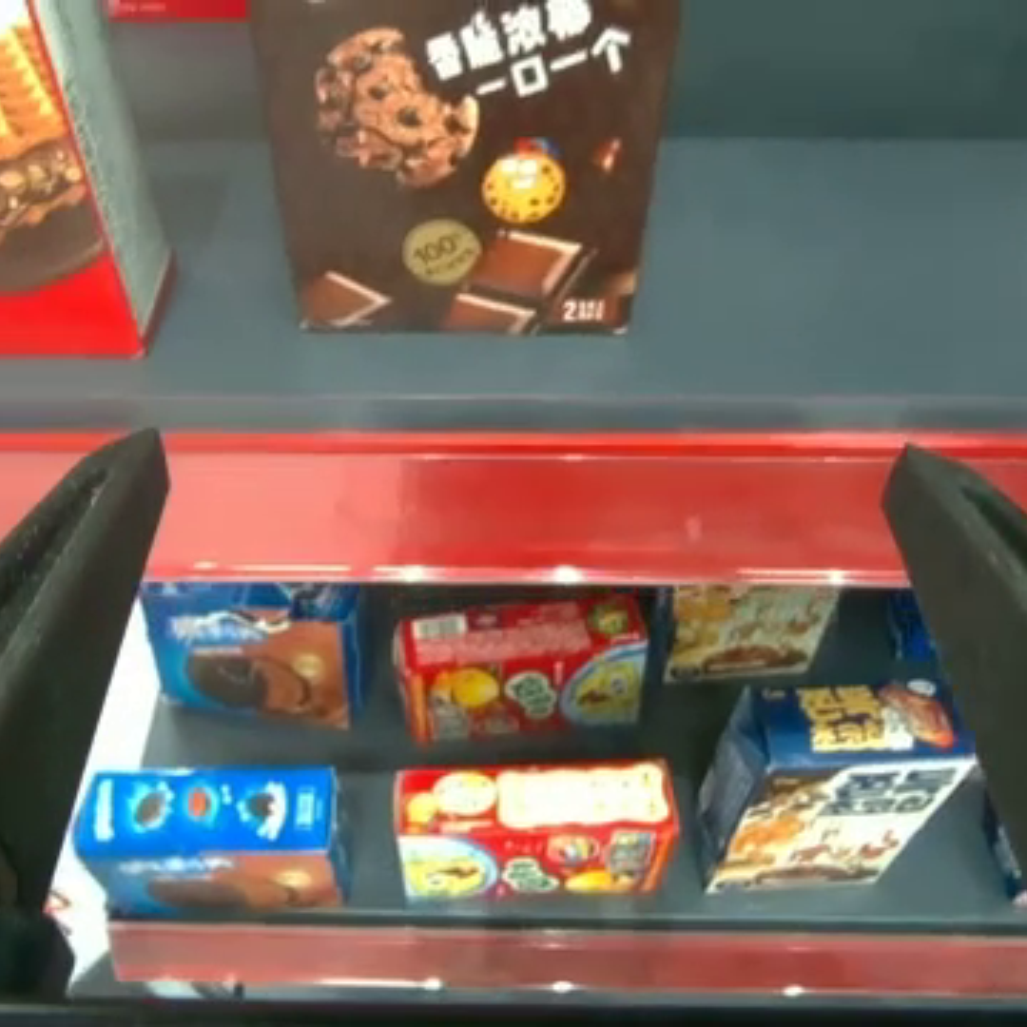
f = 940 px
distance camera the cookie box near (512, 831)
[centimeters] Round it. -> about 42cm
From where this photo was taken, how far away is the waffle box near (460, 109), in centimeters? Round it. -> about 18cm
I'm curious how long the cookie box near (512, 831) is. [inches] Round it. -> about 5in
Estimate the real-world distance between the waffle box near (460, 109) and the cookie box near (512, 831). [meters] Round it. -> about 0.32m
